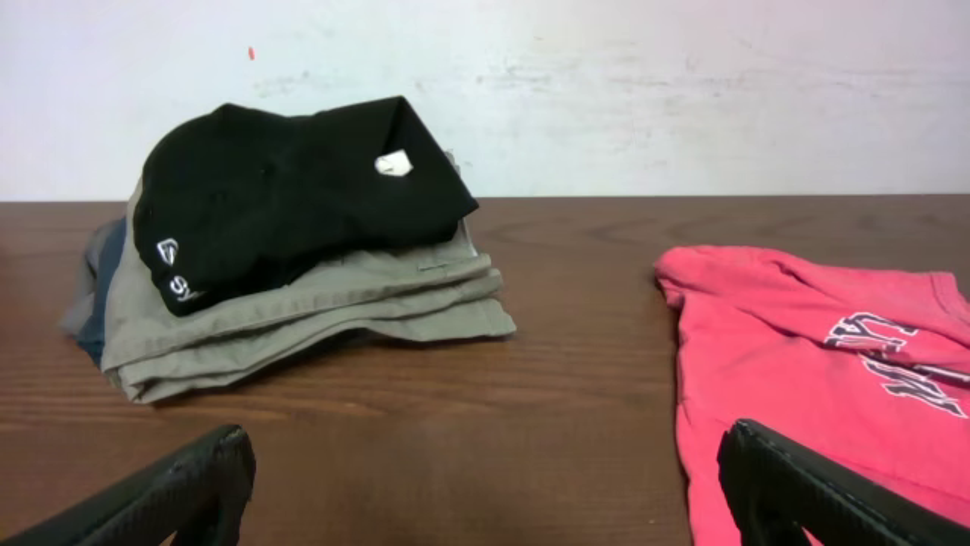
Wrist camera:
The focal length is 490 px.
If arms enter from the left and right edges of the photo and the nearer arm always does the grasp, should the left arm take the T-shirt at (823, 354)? no
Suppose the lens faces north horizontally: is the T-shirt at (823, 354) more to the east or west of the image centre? east
